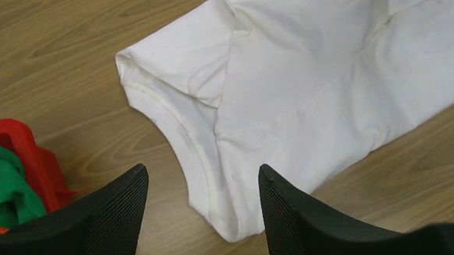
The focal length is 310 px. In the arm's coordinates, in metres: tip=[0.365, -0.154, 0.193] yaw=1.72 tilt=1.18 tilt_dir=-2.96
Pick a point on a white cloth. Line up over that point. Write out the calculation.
White cloth: at (318, 59)
Going straight down, the gripper lands at: (220, 202)
Offset right in the picture ≈ 0.113 m
Offset up in the picture ≈ 0.156 m
Picture right, in the arm's axes = (cos(yaw), sin(yaw)) = (cos(1.72), sin(1.72)) = (-0.149, 0.989)
Picture up, in the arm's axes = (-sin(yaw), cos(yaw)) = (-0.989, -0.149)
Move = offset right × picture right + offset up × picture up = 0.113 × (-0.149, 0.989) + 0.156 × (-0.989, -0.149) = (-0.171, 0.089) m
New position = tip + move = (0.365, -0.154) + (-0.171, 0.089) = (0.194, -0.065) m
Distance to move = √((-0.171)² + 0.089²) = 0.193 m
Lined up to begin with (within 0.02 m)? 0.193 ≥ 0.02, so no
